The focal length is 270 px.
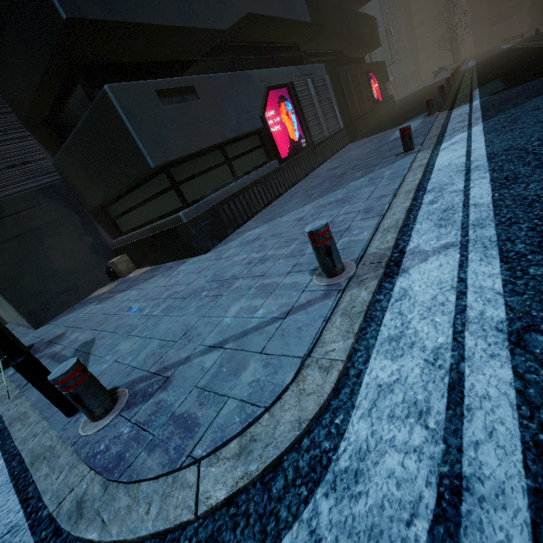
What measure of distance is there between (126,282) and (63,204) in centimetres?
288

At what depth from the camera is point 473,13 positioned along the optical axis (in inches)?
2397

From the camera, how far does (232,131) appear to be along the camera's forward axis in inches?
280

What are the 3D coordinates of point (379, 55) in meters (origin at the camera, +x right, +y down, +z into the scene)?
(13.45, -26.84, 33.75)

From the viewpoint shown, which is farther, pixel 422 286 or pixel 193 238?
pixel 193 238

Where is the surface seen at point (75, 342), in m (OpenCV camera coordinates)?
(-3.29, 1.19, 4.56)

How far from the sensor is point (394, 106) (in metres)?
22.8

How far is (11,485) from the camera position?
88.2 inches

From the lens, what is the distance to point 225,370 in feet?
7.26

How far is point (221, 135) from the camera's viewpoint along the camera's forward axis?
269 inches

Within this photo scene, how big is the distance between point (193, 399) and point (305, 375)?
0.89m

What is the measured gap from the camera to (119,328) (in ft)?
13.8

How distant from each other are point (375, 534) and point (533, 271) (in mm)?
1836

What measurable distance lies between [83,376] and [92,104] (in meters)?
5.44

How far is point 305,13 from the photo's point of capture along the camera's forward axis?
1093 cm

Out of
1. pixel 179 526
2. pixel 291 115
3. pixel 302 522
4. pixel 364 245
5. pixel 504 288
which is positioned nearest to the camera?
pixel 302 522

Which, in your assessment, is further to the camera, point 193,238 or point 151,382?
point 193,238

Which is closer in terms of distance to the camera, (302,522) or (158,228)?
(302,522)

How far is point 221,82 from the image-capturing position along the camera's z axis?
6.99 meters

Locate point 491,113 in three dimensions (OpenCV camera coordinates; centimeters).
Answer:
(502, -361, 619)

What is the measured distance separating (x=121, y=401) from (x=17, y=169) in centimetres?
767

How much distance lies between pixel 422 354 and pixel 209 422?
1.42 meters

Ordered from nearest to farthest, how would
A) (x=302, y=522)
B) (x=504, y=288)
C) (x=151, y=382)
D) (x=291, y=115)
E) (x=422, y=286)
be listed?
(x=302, y=522) < (x=504, y=288) < (x=422, y=286) < (x=151, y=382) < (x=291, y=115)
